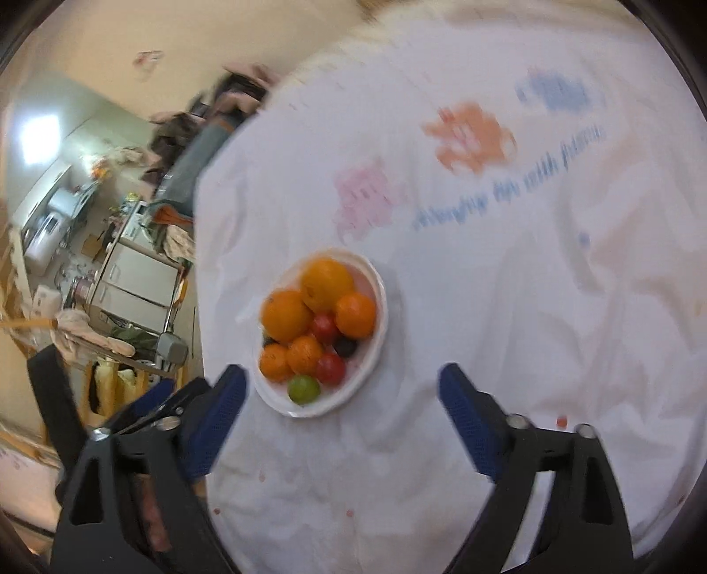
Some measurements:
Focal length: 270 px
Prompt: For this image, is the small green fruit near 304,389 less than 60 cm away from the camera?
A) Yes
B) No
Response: A

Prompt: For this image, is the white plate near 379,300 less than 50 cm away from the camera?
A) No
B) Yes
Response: B

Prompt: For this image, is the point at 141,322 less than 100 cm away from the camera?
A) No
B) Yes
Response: A

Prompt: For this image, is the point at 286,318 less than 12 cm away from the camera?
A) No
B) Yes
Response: A

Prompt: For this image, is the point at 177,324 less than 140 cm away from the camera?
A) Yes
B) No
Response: B

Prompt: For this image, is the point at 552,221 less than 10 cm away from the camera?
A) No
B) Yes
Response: A

